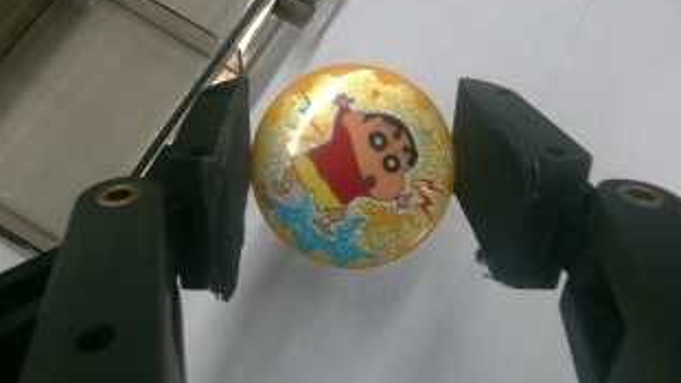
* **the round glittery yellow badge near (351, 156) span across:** 3.9 centimeters
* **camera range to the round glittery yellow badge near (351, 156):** 9.3 centimeters
